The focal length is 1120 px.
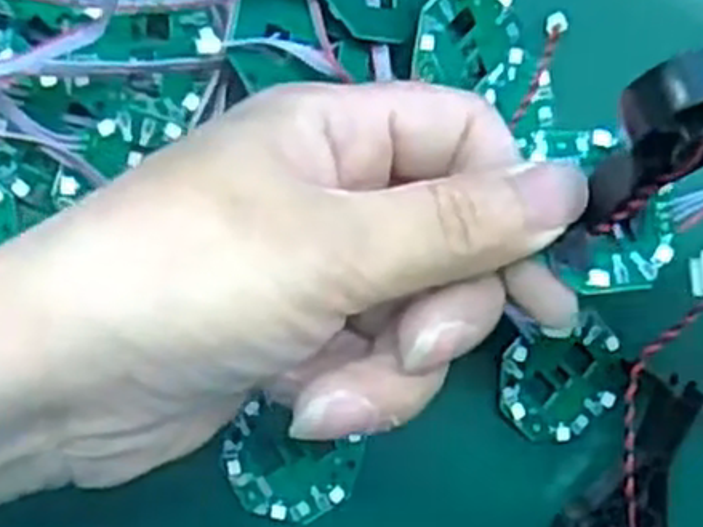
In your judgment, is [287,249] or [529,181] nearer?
[287,249]

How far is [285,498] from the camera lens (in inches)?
11.03

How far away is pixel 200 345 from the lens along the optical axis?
0.191 meters

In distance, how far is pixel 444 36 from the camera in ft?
0.864

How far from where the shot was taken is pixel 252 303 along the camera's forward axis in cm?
19.1

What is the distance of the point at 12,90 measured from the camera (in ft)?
0.812

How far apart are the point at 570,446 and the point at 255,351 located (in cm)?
12.9

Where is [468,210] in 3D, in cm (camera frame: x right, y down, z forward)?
(2.2, -1.0, 20.9)

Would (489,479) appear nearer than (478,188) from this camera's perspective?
No

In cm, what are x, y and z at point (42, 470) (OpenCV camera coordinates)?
(-5.7, 3.8, 20.5)

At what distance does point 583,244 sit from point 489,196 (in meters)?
0.024

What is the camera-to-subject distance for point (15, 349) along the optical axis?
0.185 m

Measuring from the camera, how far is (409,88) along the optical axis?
22.4cm

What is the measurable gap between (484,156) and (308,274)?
5.6cm

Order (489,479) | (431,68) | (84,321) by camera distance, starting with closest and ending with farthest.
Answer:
(84,321), (431,68), (489,479)

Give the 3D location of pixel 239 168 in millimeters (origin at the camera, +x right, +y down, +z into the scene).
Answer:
(-20, -17, 197)

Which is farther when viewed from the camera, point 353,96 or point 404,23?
point 404,23

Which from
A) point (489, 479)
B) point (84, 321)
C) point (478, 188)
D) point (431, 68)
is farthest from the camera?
point (489, 479)

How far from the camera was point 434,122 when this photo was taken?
0.225m

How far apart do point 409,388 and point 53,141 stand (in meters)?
0.098

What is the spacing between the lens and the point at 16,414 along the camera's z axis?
0.623 feet

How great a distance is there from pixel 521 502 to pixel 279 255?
133mm
